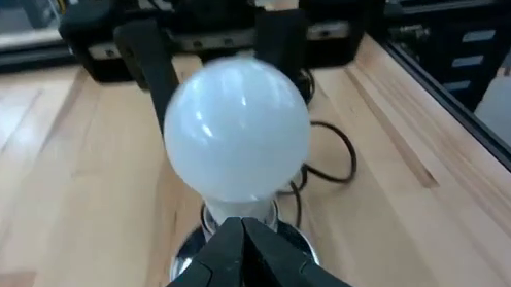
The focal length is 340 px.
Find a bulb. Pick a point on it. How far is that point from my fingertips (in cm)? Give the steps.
Where the fingertips would meet: pixel (242, 232), depth ≈ 11.0 cm
Bulb: pixel (236, 117), depth ≈ 11.6 cm
Ahead = object depth - fingertip depth = 11.6 - 11.0 = 0.6 cm
Right of the fingertips ≈ -0.1 cm
Down from the fingertips ≈ -3.8 cm
Distance = sqrt(ahead^2 + right^2 + down^2) = sqrt(0.6^2 + (-0.1)^2 + (-3.8)^2) = 3.8 cm
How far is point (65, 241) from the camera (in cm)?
26.6
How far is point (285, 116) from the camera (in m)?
0.120
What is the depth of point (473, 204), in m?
0.255
